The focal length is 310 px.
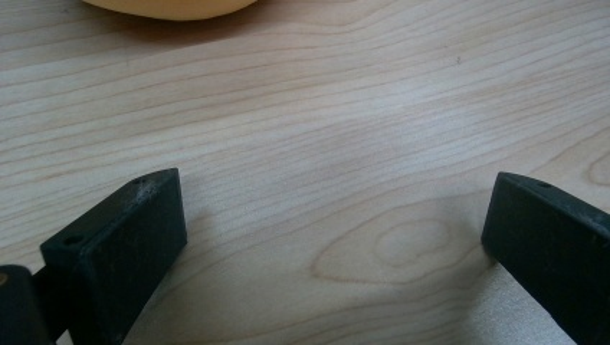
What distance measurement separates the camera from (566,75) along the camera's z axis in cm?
12.5

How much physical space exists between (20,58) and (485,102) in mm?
187

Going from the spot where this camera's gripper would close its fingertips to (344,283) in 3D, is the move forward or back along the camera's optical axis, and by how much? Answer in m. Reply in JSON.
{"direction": "back", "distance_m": 0.023}

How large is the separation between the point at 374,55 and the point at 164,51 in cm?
8.7

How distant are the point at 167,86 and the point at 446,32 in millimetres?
119

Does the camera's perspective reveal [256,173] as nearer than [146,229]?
No

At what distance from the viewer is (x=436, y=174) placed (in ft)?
0.347

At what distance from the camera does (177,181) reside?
0.084 m

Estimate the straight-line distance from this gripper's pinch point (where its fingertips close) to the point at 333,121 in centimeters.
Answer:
2.6

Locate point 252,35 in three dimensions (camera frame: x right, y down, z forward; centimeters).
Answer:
(-2.3, -5.9, 13.3)

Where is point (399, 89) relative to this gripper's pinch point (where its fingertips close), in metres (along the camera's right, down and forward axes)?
(0.027, -0.040, 0.008)

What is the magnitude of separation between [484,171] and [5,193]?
0.528ft

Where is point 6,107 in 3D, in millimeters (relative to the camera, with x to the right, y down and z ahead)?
(-113, -25, 117)

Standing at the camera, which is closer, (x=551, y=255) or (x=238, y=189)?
(x=551, y=255)

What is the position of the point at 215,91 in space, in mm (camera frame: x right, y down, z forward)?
(-35, -32, 121)

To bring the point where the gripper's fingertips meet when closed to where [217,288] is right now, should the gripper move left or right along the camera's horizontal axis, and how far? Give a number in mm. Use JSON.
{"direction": "left", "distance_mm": 35}

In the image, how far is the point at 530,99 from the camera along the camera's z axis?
0.392 feet

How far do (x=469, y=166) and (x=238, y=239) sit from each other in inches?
3.21

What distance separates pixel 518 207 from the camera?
73mm

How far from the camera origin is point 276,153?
0.109 m

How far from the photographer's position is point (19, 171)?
4.18 inches

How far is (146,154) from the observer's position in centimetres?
10.9

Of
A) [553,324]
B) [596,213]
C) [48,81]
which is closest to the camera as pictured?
[596,213]

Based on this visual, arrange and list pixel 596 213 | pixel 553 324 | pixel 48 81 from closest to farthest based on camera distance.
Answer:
pixel 596 213 < pixel 553 324 < pixel 48 81

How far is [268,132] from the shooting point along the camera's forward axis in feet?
0.370

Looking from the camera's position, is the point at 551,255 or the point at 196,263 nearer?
the point at 551,255

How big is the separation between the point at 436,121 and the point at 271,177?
6.4cm
